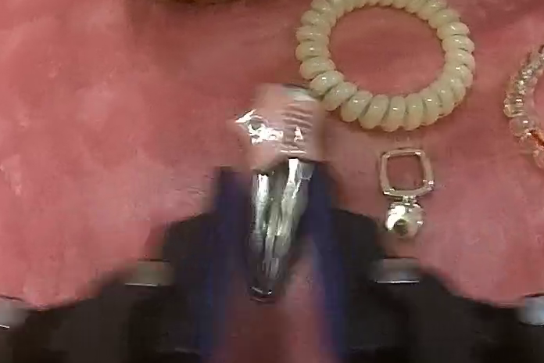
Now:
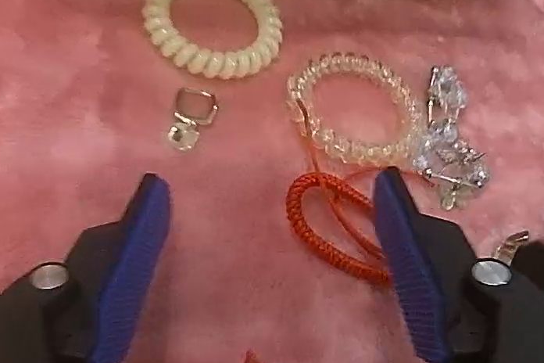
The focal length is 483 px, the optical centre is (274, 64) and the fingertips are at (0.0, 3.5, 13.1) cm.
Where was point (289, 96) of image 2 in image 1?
[513, 123]
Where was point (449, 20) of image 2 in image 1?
out of view
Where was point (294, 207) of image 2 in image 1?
out of view
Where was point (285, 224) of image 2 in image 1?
out of view
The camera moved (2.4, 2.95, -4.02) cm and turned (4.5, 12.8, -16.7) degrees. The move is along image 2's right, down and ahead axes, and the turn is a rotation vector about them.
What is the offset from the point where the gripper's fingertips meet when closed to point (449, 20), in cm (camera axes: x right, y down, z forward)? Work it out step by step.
Same point in image 1: out of view, so can't triangulate
Depth: about 24.4 cm
Right of the camera: about 9.3 cm
Down from the camera: about -2.3 cm
Offset = (right, down, depth) - fingertips = (9.3, -2.3, 24.4) - (0.0, 3.5, 13.1) = (9.3, -5.8, 11.3) cm
Would the fingertips close on that exact spot? no
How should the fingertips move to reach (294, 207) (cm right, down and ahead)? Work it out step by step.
Same point in image 1: out of view, so can't triangulate
Depth: about 13.9 cm
Right of the camera: about 0.6 cm
Down from the camera: about 4.3 cm
Offset = (right, down, depth) - fingertips = (0.6, 4.3, 13.9) - (0.0, 3.5, 13.1) = (0.6, 0.8, 0.8) cm
Would the fingertips close on that exact spot? maybe
